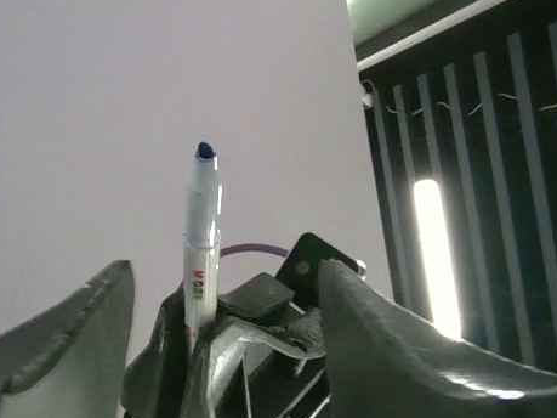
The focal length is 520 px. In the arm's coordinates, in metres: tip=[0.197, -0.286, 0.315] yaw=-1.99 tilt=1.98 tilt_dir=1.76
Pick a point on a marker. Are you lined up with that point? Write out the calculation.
Marker: pixel (203, 185)
Spot straight below the gripper: (206, 282)
Offset right in the image ~ 0.013 m
Offset up in the image ~ -0.032 m (as if seen from straight overhead; perspective puts the point's pixel above the landing spot)
Image right, in the arm's axes = (cos(yaw), sin(yaw)) = (cos(-1.99), sin(-1.99)) = (-0.407, -0.913)
Image up, in the arm's axes = (-sin(yaw), cos(yaw)) = (0.913, -0.407)
Move = offset right * image right + offset up * image up = 0.013 * (-0.407, -0.913) + (-0.032) * (0.913, -0.407) = (-0.035, 0.001) m
Target = tip + move = (0.197, -0.286) + (-0.035, 0.001) = (0.162, -0.285) m
Length of the move = sqrt((-0.035)**2 + 0.001**2) = 0.035 m
Lined up (within 0.02 m)? 0.035 >= 0.02, so no
